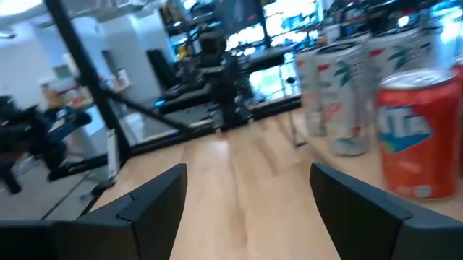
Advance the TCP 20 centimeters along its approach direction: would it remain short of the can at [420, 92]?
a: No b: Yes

a

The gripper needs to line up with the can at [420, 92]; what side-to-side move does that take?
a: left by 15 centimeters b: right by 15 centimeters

b

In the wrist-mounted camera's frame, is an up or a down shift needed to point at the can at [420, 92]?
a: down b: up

b

